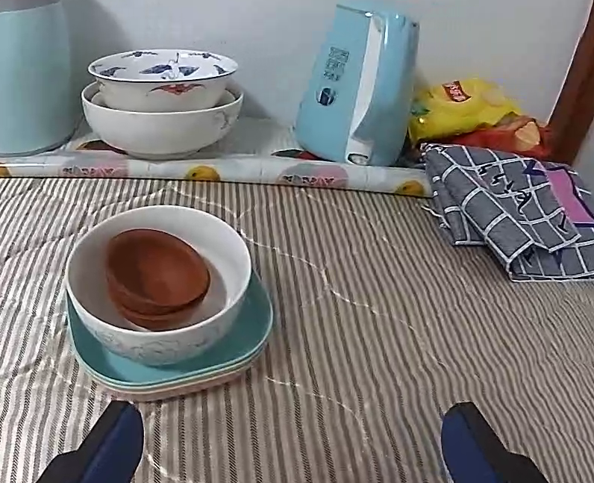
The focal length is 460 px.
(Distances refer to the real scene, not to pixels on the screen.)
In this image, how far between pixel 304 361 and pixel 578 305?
0.350m

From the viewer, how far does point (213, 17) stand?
0.577m

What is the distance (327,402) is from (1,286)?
0.292 metres

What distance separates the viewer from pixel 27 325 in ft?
1.031

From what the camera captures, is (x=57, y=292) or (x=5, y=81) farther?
(x=5, y=81)

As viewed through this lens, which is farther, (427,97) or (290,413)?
(427,97)

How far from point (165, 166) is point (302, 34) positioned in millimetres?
291

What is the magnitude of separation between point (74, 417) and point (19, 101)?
0.388 metres

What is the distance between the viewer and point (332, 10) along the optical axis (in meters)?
0.598

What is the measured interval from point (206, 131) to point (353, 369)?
30.0 cm

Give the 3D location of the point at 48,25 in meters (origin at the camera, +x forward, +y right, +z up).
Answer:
(0.435, -0.285, 0.259)

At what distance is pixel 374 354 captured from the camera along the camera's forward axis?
361mm

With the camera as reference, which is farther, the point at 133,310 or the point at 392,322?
the point at 392,322

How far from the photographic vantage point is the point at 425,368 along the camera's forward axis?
356 mm

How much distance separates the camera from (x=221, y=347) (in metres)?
0.296

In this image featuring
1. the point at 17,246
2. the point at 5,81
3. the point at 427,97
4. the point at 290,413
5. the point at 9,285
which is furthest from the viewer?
the point at 427,97

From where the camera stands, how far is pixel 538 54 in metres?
0.677

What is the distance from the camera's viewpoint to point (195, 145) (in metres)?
0.497

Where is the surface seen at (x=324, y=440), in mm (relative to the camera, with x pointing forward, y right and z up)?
(290, 19, -134)

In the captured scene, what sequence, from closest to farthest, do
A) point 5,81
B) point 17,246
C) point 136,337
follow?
point 136,337 → point 17,246 → point 5,81

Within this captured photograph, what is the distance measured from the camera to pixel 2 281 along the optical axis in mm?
344

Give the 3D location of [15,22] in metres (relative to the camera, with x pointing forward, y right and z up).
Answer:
(0.404, -0.313, 0.256)

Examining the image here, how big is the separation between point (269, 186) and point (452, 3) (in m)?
0.418
